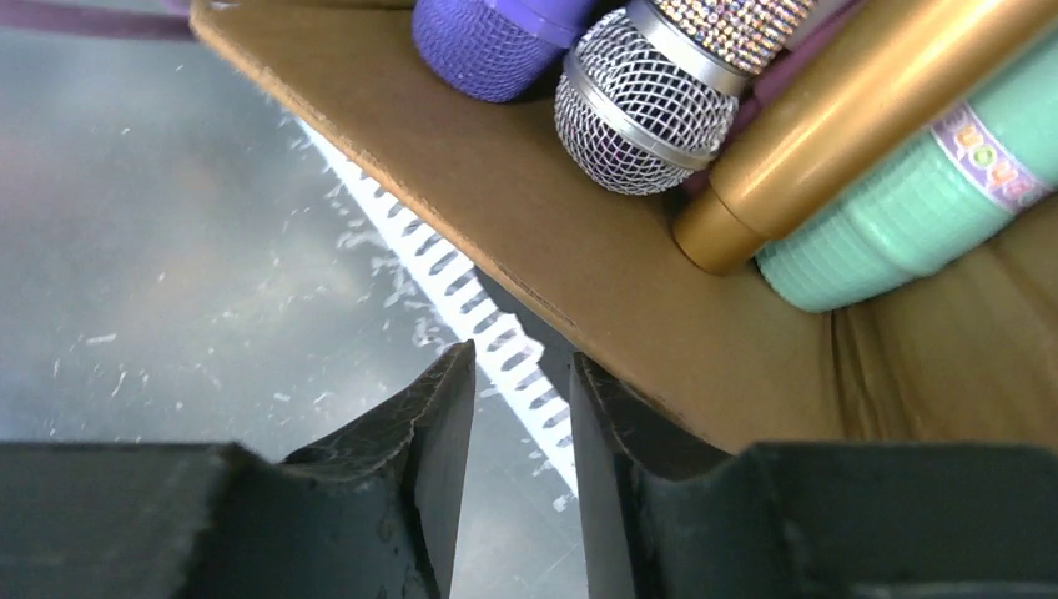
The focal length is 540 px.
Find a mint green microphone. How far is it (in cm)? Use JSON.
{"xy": [971, 171], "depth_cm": 12.4}
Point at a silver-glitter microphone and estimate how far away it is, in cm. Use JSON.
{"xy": [659, 68], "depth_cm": 13.7}
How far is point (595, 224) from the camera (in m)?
0.157
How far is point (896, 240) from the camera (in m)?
0.140
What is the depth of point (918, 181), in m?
0.130
